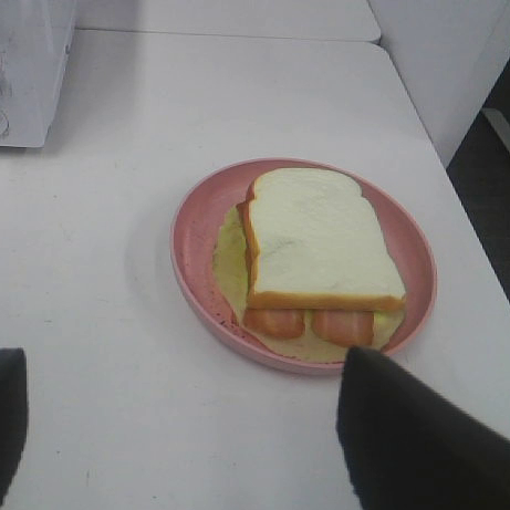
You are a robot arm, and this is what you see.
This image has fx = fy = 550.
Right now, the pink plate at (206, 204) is 14.2 inches from the gripper tips.
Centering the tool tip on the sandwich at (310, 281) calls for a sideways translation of 3.6 inches right.
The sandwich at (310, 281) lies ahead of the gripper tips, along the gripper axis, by 9.6 inches.
